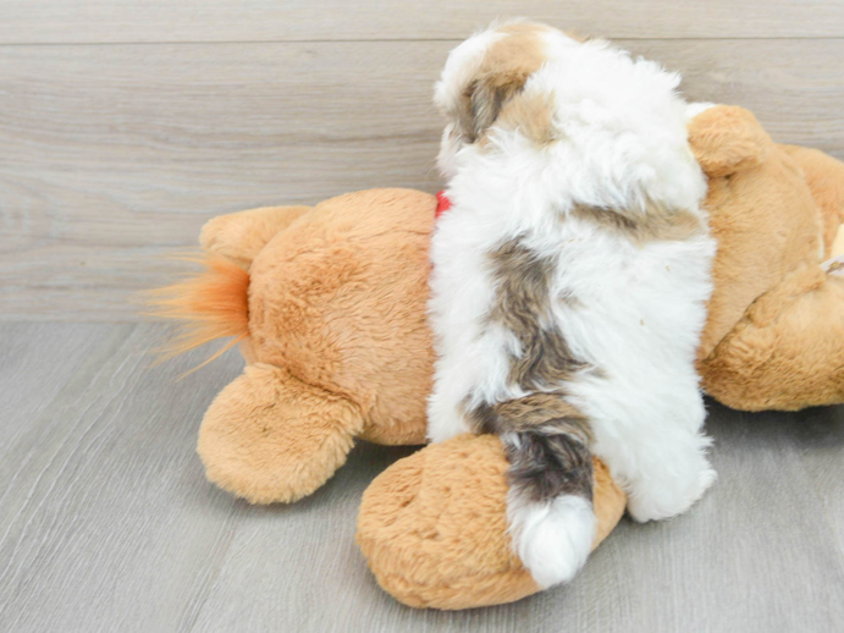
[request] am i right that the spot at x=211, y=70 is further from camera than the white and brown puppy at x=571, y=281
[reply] Yep.
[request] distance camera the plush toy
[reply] I'd say 24 inches.
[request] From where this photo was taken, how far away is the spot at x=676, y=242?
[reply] Depth: 22 inches.
